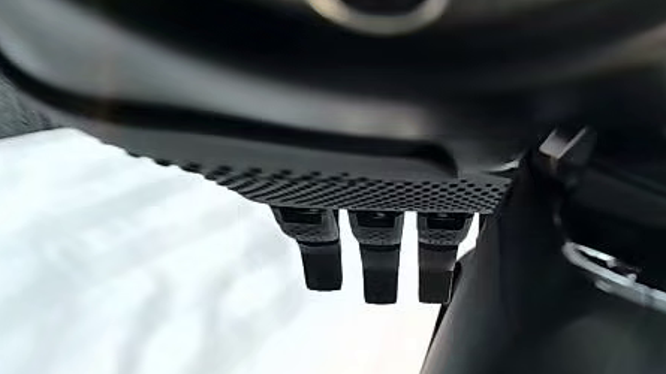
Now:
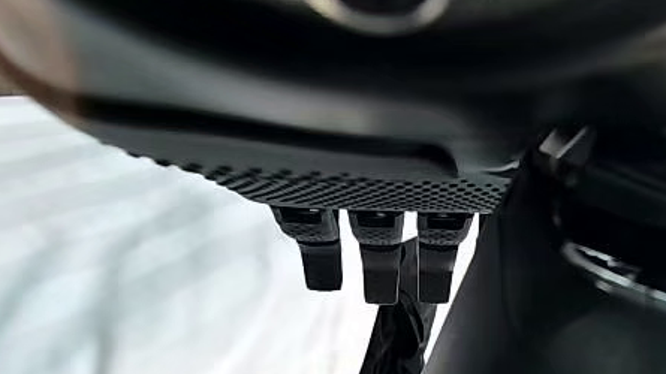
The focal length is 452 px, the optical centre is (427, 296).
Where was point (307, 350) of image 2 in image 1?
[369, 363]
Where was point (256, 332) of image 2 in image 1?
[330, 356]
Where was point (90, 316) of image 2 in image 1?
[196, 350]
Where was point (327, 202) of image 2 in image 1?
on the gripper
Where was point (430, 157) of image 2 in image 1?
on the gripper
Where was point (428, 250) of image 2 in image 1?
on the gripper
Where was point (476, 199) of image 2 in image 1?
on the gripper
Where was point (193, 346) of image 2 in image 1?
out of view
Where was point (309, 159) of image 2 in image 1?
on the gripper
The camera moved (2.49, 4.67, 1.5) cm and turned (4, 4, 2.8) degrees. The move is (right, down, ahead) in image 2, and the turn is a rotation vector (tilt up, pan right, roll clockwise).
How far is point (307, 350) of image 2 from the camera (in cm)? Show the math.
Same point in image 1: (369, 363)
Lens distortion: small
Corrected for the turn = (369, 363) rotated by (-4, -4, -2.8) degrees = (340, 400)
Parallax in y = 400 - 350 = 50 px
Pixels from centre = 400 - 296 = 104 px
Depth = (focal length * move down - pixels from centre * move ahead) / parallax = (452 * 4.67 - 104 * 1.5) / 50 = (2110.84 - 156) / 50 = 1954.84 / 50 = 39.1 cm
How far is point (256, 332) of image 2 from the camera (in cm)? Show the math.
Same point in image 1: (330, 356)
Lens distortion: small
Corrected for the turn = (330, 356) rotated by (-4, -4, -2.8) degrees = (299, 395)
Parallax in y = 395 - 332 = 63 px
Pixels from centre = 395 - 296 = 99 px
Depth = (focal length * move down - pixels from centre * move ahead) / parallax = (452 * 4.67 - 99 * 1.5) / 63 = (2110.84 - 148.5) / 63 = 1962.34 / 63 = 31.1 cm
